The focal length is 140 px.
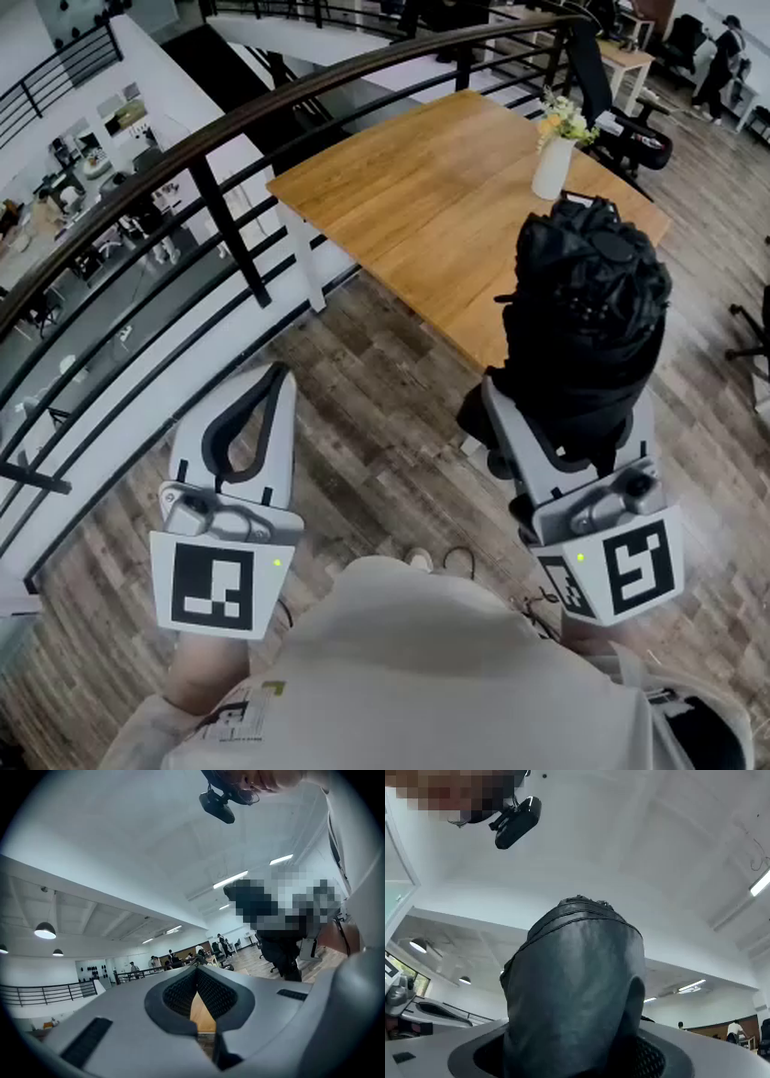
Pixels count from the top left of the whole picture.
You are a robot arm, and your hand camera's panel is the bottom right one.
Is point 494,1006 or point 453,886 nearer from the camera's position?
point 453,886

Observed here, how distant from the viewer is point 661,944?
1.772m

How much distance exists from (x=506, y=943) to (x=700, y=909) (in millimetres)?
5489

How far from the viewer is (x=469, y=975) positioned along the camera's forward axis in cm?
547.6

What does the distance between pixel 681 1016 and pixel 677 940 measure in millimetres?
5467

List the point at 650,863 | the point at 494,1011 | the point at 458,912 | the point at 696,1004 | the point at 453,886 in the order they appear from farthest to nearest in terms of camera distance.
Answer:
the point at 494,1011 > the point at 696,1004 > the point at 650,863 > the point at 453,886 > the point at 458,912

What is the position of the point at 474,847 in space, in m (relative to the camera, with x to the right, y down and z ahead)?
(-1.714, -1.373, 1.958)

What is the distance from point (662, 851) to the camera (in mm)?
2039

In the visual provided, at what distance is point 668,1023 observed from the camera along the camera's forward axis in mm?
4872

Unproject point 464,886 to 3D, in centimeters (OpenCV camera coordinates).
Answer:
(-152.2, -56.3, 159.3)

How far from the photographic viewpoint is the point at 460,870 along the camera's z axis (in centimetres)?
178.2

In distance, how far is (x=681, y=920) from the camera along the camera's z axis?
7.744 feet

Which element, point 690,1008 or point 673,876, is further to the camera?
point 690,1008

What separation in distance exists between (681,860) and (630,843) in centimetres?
94.0

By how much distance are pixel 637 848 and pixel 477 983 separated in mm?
7916

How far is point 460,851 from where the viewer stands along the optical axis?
76.25 inches

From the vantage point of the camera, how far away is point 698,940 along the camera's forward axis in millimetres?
2178
